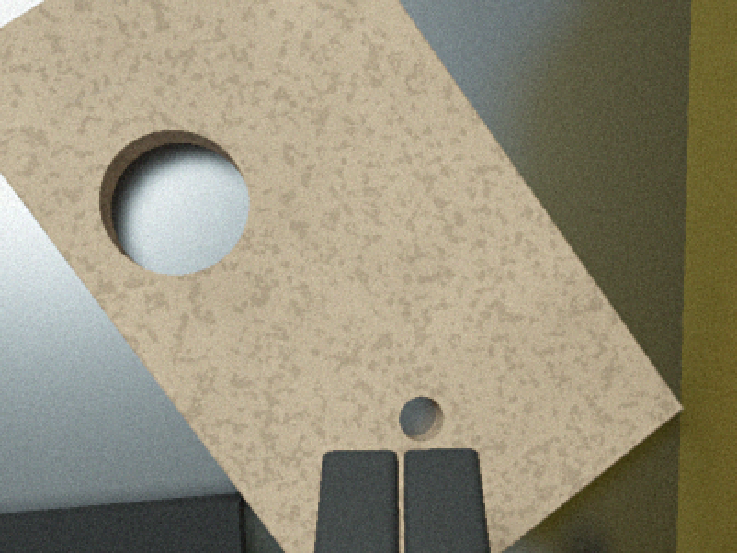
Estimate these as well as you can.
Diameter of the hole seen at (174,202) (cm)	3.0
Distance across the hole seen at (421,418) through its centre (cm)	1.0
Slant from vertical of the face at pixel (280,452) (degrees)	90
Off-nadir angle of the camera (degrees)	7
